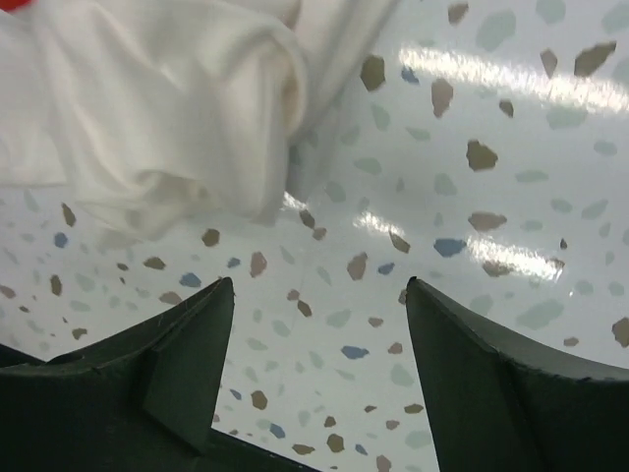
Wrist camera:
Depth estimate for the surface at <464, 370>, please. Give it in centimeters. 8.9
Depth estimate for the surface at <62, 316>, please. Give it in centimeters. 34.4
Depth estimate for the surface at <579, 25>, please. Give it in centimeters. 18.9
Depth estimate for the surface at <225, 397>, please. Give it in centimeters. 32.5
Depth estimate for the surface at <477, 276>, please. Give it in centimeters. 24.1
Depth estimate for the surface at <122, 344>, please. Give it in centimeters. 8.4
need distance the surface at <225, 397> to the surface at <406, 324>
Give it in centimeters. 17.0
